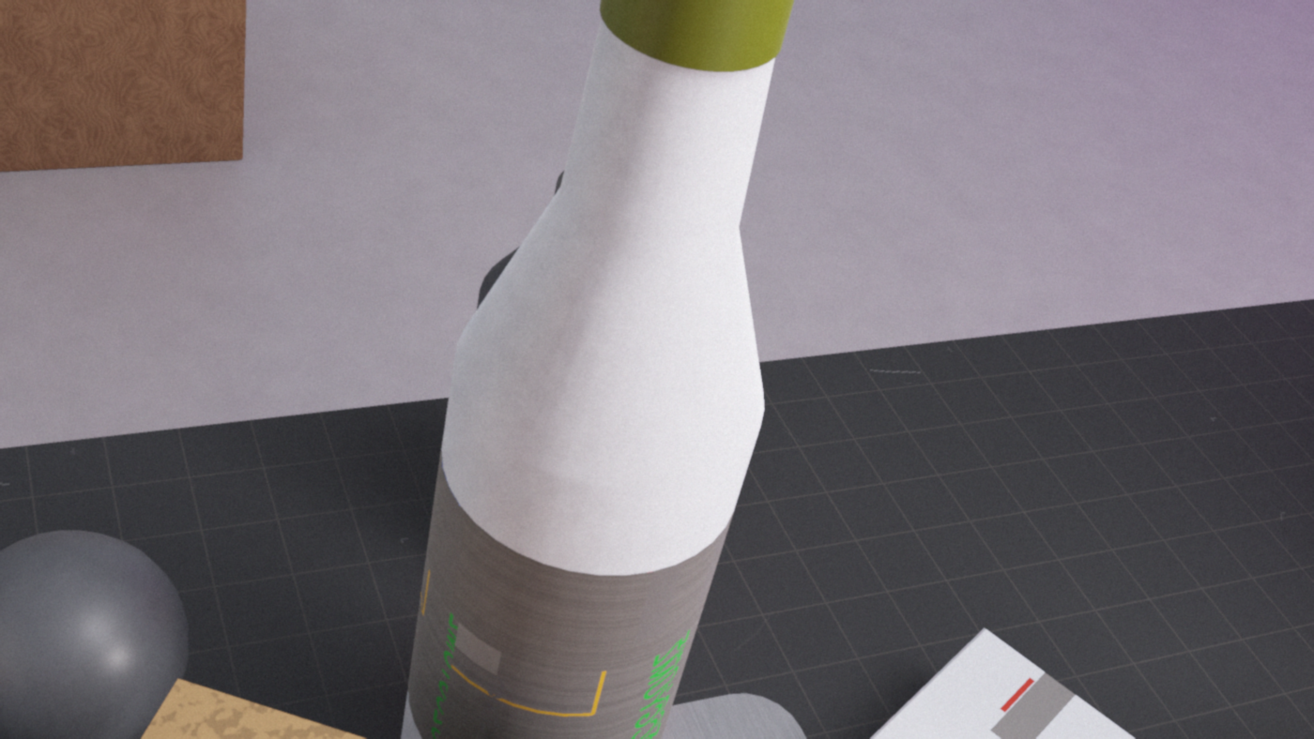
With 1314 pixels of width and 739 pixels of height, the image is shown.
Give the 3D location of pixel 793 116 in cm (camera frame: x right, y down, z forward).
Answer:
(19.2, -35.6, 219.4)

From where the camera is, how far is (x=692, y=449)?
278mm

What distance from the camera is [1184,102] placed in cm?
246.3

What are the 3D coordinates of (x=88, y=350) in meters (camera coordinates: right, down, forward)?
(-0.573, -0.019, 1.569)

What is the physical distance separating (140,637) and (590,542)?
12.3 centimetres

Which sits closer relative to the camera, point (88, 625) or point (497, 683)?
point (497, 683)

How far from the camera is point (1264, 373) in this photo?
58.6 centimetres

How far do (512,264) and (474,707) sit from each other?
9.9 cm

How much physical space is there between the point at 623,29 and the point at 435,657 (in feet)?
0.486

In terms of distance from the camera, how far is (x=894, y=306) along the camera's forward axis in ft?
6.210

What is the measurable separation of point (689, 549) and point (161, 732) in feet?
0.345

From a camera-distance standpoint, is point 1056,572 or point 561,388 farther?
point 1056,572

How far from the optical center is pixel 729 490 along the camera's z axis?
294 mm

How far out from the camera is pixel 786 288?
1.878 metres

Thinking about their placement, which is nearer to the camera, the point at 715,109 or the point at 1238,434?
the point at 715,109

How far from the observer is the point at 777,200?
6.635 ft

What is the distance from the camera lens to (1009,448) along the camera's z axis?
1.719ft

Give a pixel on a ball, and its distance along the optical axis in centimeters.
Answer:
(85,638), 33.8 centimeters
